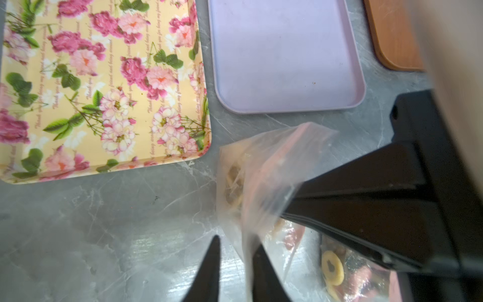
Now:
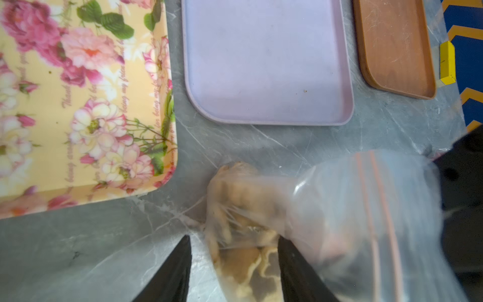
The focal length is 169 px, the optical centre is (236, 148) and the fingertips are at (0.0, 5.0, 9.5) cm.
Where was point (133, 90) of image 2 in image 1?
[184, 98]
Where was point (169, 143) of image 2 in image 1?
[206, 129]
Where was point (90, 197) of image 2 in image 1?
[163, 161]
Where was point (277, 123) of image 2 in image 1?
[288, 111]
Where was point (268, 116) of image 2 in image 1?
[280, 106]
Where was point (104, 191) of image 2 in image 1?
[170, 158]
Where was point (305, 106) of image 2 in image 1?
[315, 95]
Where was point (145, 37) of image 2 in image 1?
[189, 65]
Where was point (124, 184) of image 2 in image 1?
[181, 155]
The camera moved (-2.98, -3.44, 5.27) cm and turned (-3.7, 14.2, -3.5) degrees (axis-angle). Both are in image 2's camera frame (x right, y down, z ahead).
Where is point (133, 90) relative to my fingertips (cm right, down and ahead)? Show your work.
Match in image 1: (184, 98)
Lens distortion: small, but non-square pixels can throw off triangulation
Estimated depth ≈ 13.6 cm
Right of the camera ≈ -8.3 cm
Down from the camera ≈ -4.3 cm
Offset = (right, down, depth) - fingertips = (-8.3, -4.3, 13.6) - (0.0, 5.0, 9.5) = (-8.3, -9.3, 4.1) cm
If I closed now, would that point be between the fingertips? no
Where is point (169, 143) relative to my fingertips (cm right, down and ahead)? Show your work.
Match in image 1: (206, 129)
Lens distortion: small
With the camera's turn undone = (206, 129) rotated by (3.7, -14.2, 3.5) degrees = (161, 113)
Disparity in y = 113 - 143 = -30 px
Pixels from centre = 113 - 148 = -35 px
Depth = (focal length · move down - pixels from centre · move ahead) / disparity = (169 · (-3.44) - (-35) · 5.27) / (-30) = (-581.36 - (-184.45)) / (-30) = -396.91 / (-30) = 13.2 cm
Right of the camera = (x - centre x) · depth / focal length = (169 - 236) · 13.2 / 169 = -5.2 cm
Down from the camera = (y - centre y) · depth / focal length = (143 - 148) · 13.2 / 169 = -0.4 cm
Offset = (right, down, depth) - fingertips = (-5.2, -0.4, 13.2) - (0.0, 5.0, 9.5) = (-5.2, -5.4, 3.7) cm
If I closed now, would that point be between the fingertips? no
